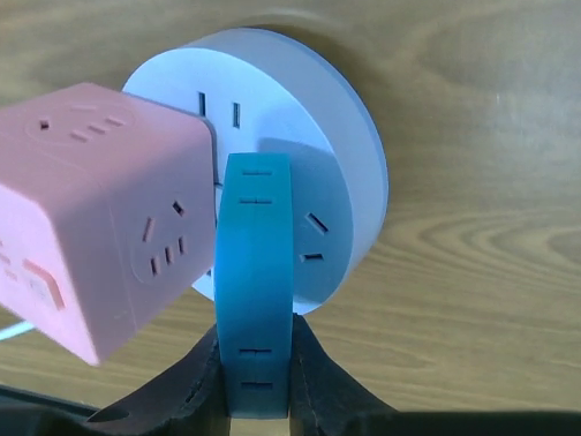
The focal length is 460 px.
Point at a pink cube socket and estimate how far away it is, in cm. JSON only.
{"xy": [74, 194], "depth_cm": 10.7}
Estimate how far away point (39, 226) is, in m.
0.106
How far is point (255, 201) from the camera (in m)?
0.105
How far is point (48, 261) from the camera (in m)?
0.113
